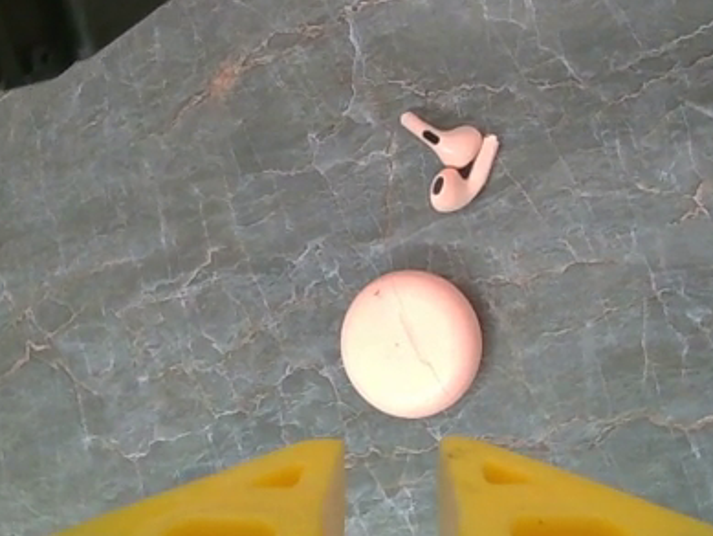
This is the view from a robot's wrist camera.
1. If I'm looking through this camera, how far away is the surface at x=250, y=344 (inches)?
Looks like 11.4 in.
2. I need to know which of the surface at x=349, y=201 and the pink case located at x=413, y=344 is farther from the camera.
The surface at x=349, y=201 is farther.
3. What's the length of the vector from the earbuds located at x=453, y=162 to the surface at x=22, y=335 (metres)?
Around 0.220 m.
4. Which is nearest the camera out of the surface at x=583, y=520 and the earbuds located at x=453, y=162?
Looks like the surface at x=583, y=520.
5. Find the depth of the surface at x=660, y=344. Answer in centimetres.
Approximately 22.7 cm.
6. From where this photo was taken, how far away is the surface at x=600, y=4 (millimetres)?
I'd estimate 238 mm.
